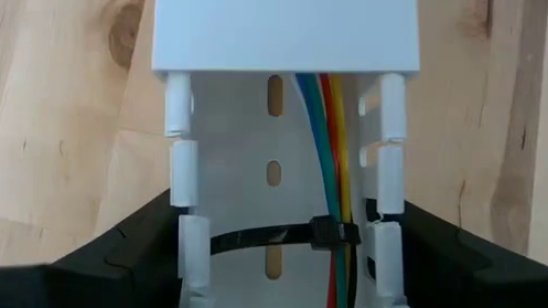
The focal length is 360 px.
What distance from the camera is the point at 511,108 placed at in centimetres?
10.8

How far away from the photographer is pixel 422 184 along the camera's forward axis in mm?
106

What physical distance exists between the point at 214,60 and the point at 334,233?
2.12 inches

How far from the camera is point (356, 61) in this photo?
77mm

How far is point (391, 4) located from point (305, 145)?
0.04m

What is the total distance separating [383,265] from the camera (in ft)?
0.28

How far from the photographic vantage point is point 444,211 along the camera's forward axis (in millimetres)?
105

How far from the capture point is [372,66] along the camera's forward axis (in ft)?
0.25

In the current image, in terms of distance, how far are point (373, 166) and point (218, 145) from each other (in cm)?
4.5

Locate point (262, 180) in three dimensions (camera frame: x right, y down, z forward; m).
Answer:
(-0.003, 0.008, 0.105)

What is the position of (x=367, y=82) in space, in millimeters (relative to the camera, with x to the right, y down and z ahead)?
(22, -17, 85)

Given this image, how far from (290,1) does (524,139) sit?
8.0 centimetres

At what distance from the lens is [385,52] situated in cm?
7.8

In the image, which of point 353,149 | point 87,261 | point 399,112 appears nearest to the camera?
point 87,261

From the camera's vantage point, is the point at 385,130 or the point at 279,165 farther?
the point at 279,165

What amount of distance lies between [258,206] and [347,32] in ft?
0.17

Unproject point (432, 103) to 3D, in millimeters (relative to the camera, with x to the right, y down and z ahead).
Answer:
(46, -15, 108)

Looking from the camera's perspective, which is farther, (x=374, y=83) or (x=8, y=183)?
(x=8, y=183)

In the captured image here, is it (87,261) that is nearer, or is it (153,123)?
(87,261)

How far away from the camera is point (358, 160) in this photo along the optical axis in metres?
0.10

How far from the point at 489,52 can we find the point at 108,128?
0.12m

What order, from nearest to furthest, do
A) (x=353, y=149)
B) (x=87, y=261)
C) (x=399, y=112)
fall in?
(x=87, y=261) → (x=399, y=112) → (x=353, y=149)

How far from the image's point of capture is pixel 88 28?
11.1cm
